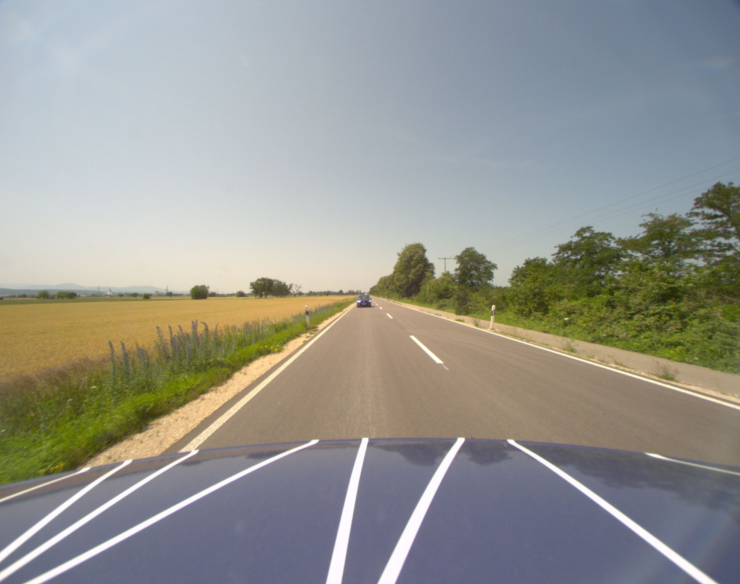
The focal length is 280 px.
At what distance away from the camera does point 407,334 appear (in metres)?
11.3

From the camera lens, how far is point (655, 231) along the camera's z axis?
36131mm

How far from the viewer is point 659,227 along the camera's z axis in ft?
115

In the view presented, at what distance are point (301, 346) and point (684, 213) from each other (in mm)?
41093

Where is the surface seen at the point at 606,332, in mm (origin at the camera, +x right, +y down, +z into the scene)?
(9001, 1560, 10945)

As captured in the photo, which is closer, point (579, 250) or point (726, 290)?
point (726, 290)

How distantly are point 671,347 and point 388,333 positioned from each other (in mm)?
8791

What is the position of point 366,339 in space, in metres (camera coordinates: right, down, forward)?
(-0.17, 1.73, 10.31)

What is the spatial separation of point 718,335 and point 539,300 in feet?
29.2

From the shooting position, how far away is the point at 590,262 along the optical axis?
41650 mm

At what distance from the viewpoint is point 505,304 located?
2201 centimetres

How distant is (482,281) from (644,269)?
234ft

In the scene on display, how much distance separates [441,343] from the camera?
9402mm

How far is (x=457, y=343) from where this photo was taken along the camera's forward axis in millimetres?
9360

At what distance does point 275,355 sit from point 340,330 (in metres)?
5.41

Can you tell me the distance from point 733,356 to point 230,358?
12605 millimetres

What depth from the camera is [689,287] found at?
9807 mm

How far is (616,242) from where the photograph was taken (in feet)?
130

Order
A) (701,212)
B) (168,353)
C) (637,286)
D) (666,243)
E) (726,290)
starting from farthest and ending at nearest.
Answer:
(666,243)
(701,212)
(726,290)
(637,286)
(168,353)

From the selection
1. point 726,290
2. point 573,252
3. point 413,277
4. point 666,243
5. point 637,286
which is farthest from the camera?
point 413,277

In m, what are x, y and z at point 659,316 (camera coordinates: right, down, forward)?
(9.88, 0.84, 9.87)

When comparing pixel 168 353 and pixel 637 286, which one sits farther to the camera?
pixel 637 286

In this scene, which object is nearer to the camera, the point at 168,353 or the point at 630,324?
the point at 168,353
